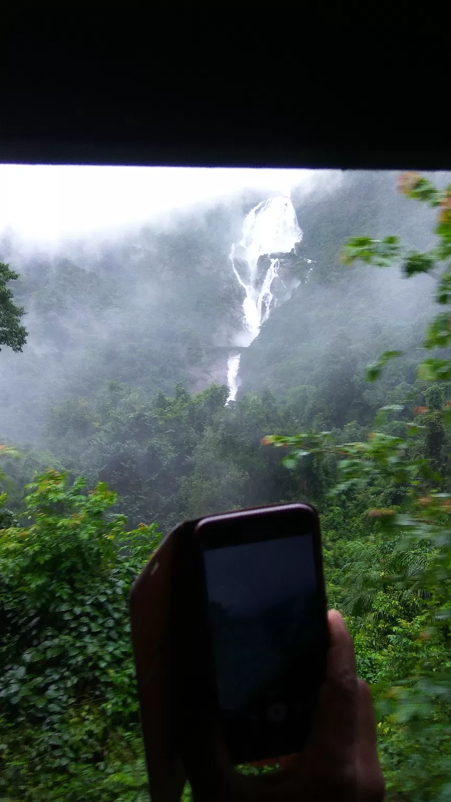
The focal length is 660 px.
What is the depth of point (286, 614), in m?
0.380
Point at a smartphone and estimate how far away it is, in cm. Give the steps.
Location: (262, 626)
Edge pixels: (260, 508), (265, 758)
Apparent size = √((265 − 260)² + (758 − 508)²) = 250 px
Real size ≈ 14.0 cm
Depth = focal length × real size / apparent size = 660 × 14.0 / 250 = 37.0 cm
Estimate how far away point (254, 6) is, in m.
0.548
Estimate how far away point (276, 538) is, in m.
0.380
